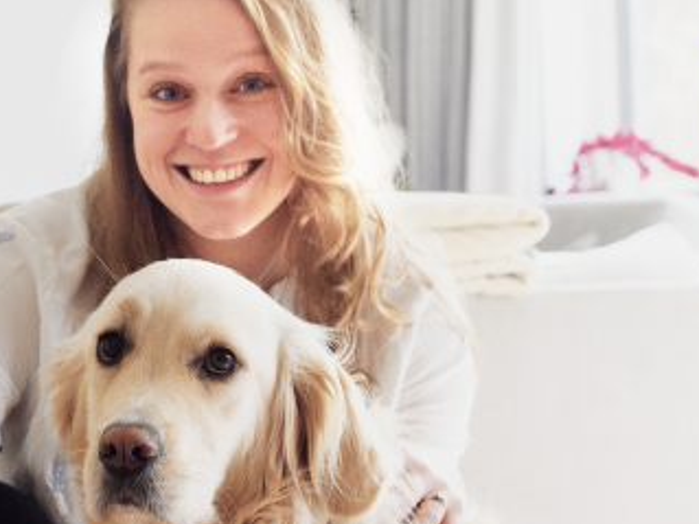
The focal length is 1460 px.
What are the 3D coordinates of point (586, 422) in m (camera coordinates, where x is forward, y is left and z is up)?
(2.56, -0.41, -0.28)

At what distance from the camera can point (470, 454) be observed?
247 centimetres

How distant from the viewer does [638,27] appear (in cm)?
651

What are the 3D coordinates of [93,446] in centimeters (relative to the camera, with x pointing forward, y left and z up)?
(120, 21, -15)

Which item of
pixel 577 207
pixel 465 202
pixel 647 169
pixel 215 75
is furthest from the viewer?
pixel 647 169

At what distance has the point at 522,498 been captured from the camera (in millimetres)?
2504

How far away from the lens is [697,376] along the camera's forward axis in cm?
267

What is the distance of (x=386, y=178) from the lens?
5.60 ft

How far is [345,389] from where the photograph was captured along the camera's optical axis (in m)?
1.26

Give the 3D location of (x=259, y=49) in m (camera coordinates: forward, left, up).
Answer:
(1.58, 0.10, 0.23)

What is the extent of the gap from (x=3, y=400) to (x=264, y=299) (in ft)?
1.43

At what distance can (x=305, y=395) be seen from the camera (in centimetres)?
125

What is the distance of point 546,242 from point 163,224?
1.96m

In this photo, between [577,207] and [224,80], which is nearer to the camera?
[224,80]

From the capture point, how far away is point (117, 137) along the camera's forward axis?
173 centimetres

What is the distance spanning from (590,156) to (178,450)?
4.47 m

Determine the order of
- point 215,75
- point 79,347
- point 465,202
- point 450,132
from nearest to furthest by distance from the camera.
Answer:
point 79,347 < point 215,75 < point 465,202 < point 450,132

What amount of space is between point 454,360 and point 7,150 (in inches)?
204

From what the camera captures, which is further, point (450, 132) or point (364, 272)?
point (450, 132)

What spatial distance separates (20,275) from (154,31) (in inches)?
11.9

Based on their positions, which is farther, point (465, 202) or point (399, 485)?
point (465, 202)

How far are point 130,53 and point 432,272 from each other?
1.39 feet

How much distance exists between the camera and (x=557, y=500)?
2.53 metres
